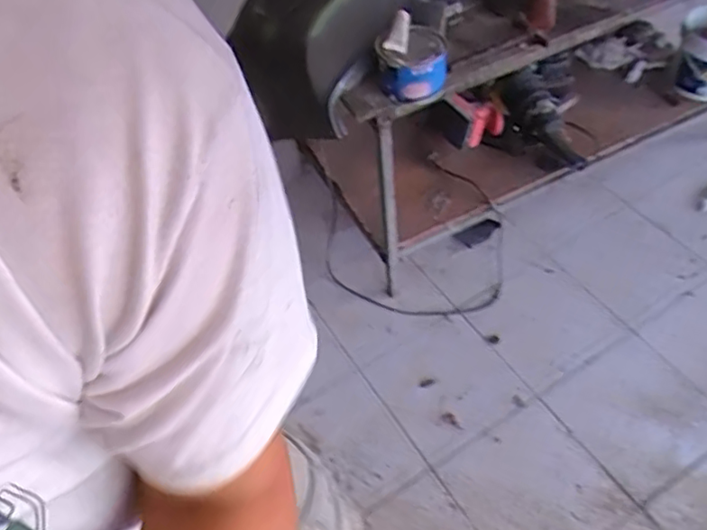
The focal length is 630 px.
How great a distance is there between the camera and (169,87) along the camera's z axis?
179 millimetres

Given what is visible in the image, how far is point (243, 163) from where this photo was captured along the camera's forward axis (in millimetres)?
209

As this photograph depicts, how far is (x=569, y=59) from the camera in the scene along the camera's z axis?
6.067ft

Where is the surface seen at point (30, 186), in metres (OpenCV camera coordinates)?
(-0.085, -0.021, 0.164)

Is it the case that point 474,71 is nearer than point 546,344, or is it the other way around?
point 474,71

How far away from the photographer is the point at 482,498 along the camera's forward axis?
1.29m

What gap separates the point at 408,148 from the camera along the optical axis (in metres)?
1.68

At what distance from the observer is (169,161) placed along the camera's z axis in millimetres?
182

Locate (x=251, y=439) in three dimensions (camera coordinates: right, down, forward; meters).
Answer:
(-0.051, 0.088, 0.315)

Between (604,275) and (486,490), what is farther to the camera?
(604,275)

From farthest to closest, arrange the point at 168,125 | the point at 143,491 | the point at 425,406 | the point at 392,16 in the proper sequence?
the point at 425,406
the point at 392,16
the point at 143,491
the point at 168,125

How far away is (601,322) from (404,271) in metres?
0.50

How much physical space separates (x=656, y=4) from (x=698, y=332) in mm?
766

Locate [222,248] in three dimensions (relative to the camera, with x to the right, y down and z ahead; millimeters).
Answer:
(-45, -6, 215)

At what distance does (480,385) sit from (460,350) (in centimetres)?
10.0

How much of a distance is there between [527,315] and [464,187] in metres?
0.36

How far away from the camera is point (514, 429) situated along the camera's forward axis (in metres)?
1.37

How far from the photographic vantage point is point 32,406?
21.9 centimetres

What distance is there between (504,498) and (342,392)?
42.9 cm

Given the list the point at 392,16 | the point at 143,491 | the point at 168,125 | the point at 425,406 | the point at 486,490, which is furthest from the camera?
the point at 425,406

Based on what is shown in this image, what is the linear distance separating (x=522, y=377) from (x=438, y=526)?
0.39m

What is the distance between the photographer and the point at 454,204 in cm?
163.4

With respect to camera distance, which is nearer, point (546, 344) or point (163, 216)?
point (163, 216)
